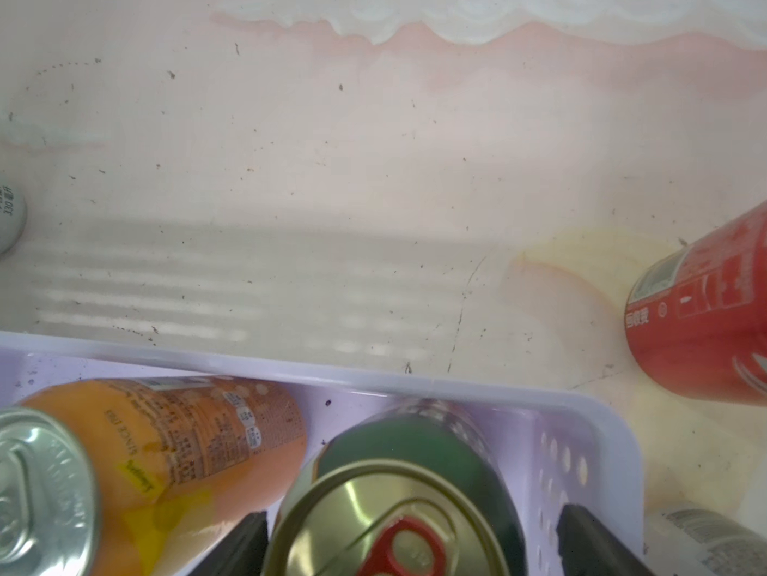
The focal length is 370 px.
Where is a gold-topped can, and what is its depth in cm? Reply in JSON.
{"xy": [394, 569], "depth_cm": 7.7}
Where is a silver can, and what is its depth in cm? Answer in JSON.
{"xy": [5, 503], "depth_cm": 9.3}
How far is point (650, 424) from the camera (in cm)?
18.0
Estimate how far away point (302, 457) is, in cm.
19.1
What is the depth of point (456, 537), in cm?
7.9
